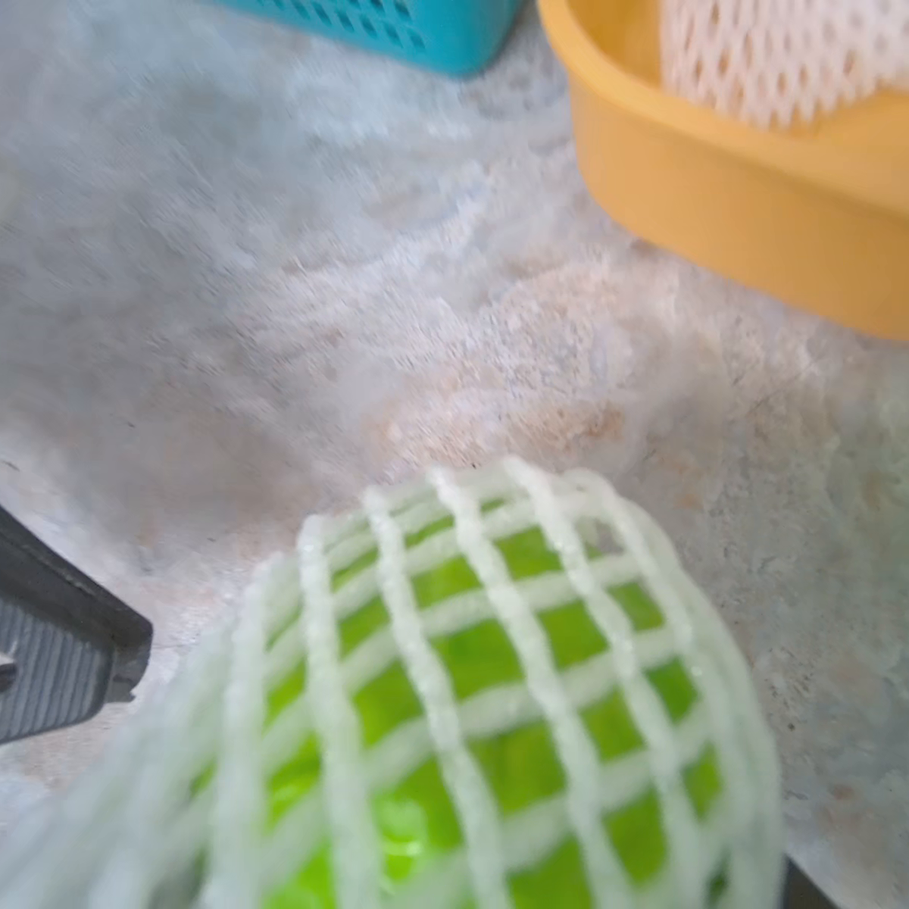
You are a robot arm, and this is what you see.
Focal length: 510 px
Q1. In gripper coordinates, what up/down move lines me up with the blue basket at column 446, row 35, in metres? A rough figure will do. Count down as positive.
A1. -0.14

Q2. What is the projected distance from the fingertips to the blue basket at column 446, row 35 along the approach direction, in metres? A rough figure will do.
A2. 0.15

